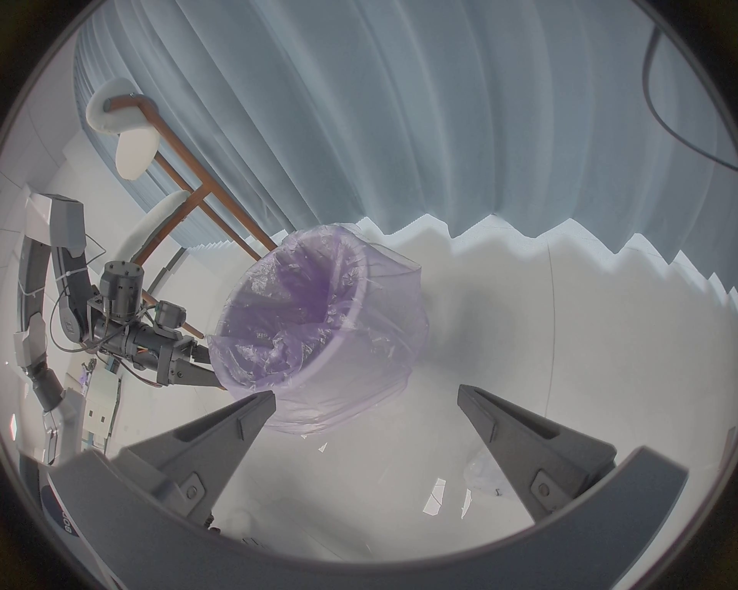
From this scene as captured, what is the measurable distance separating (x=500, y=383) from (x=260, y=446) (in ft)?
1.712

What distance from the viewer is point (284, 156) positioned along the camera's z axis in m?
0.416

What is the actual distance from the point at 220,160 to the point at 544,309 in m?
1.040

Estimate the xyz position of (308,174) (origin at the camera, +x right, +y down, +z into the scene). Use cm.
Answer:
(-15.9, -32.3, 47.0)

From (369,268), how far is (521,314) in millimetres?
328

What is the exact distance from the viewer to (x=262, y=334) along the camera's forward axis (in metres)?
0.255

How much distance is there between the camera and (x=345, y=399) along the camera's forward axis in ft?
0.558

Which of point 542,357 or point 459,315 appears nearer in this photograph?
point 542,357

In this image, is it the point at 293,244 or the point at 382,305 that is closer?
the point at 382,305

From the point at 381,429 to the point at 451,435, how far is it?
4.57 inches

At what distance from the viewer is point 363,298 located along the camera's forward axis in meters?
0.158

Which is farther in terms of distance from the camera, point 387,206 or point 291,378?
point 387,206

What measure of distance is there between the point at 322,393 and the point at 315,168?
537 mm

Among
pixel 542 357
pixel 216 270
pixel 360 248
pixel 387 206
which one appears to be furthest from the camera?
pixel 216 270

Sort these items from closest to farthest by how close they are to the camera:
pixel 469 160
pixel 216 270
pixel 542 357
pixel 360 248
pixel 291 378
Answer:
pixel 291 378 < pixel 360 248 < pixel 542 357 < pixel 469 160 < pixel 216 270

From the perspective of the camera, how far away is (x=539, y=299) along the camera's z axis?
1.028 feet

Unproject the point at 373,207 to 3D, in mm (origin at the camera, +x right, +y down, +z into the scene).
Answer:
(13, -233, 501)

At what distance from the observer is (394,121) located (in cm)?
33.7

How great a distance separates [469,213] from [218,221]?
0.837 metres

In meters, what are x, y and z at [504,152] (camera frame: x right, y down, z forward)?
(0.272, -0.284, 0.293)

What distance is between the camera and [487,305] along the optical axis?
0.356 m

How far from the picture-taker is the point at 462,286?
400 mm

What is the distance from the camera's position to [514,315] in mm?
322
